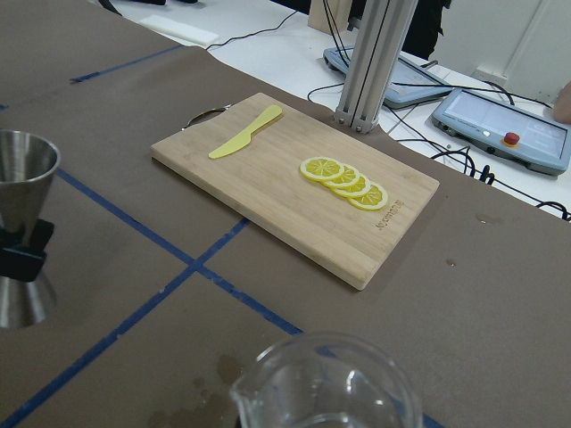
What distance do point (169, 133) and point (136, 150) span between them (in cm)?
6.0

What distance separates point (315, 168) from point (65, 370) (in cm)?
36.1

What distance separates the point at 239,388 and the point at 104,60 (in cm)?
64.0

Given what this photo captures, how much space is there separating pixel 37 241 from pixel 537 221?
60.7cm

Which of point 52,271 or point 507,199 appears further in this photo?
point 507,199

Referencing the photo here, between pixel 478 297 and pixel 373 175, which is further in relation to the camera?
pixel 373 175

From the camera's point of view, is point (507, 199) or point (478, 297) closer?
point (478, 297)

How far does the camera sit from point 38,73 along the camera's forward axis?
0.670 m

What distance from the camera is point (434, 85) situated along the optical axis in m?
1.020

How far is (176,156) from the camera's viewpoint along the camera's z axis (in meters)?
0.538

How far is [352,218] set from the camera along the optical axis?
0.503 metres

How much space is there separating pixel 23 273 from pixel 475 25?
2487 millimetres

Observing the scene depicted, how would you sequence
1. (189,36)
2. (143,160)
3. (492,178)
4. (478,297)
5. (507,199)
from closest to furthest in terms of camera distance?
1. (478,297)
2. (143,160)
3. (507,199)
4. (492,178)
5. (189,36)

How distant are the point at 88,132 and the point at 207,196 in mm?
209

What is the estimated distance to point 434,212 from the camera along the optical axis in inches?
22.13

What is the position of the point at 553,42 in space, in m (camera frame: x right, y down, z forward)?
(1.337, -0.854, 2.054)

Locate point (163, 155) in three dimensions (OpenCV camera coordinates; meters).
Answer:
(-0.160, -0.074, 0.538)

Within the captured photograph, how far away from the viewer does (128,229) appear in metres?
0.460

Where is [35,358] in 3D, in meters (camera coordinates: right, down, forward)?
(-0.210, 0.121, 0.343)

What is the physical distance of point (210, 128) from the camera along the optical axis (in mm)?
594

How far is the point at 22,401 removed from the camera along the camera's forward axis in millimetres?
318

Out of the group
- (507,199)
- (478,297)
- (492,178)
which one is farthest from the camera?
(492,178)

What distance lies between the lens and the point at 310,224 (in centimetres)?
48.5
